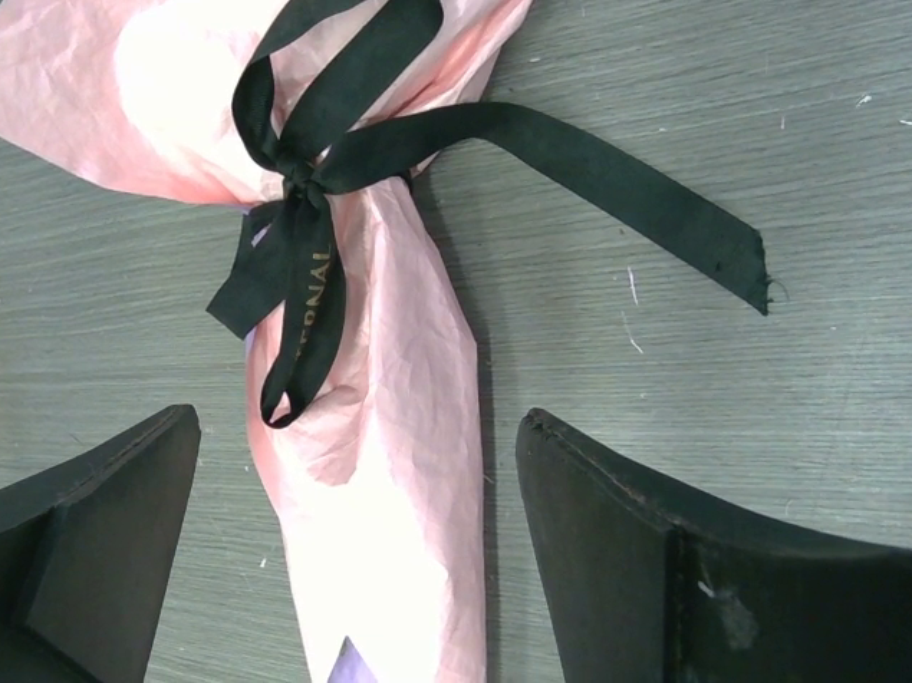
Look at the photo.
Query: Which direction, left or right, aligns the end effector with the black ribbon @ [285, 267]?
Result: left
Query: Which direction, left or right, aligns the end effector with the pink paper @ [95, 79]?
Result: left
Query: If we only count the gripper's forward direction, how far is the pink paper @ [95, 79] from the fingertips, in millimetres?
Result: roughly 168 millimetres
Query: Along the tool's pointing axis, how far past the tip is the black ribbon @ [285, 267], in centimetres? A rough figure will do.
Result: roughly 11 centimetres
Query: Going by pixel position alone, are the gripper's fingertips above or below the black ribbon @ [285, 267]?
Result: below
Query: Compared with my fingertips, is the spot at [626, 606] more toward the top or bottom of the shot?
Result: bottom
